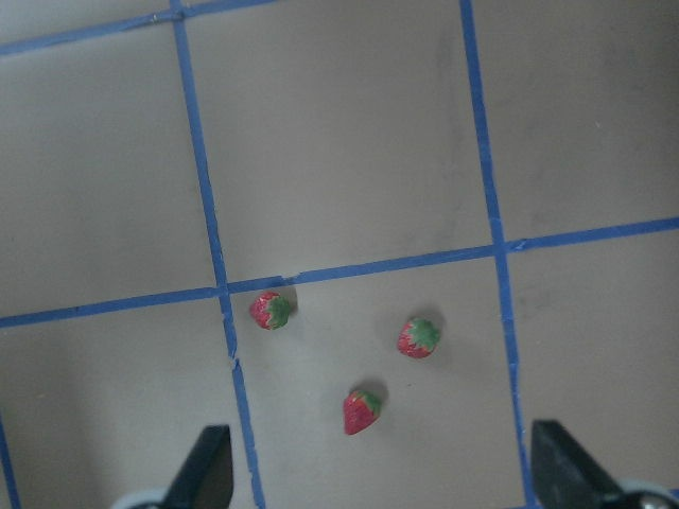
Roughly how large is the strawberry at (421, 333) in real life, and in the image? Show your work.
Physical size ≈ 3.3 cm
Edge pixels: (410, 356), (427, 321)
Size in pixels = sqrt((427 - 410)^2 + (356 - 321)^2) = 39 px
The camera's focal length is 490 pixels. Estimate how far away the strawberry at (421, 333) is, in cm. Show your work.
Depth = focal length * physical size / size in pixels = 490 * 3.3 / 39 = 41.5 cm
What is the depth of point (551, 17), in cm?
40.2
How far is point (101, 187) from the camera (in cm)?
43.6
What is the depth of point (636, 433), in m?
0.429
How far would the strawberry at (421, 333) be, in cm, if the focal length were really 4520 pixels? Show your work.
Depth = focal length * physical size / size in pixels = 4520 * 3.3 / 39 = 382.5 cm
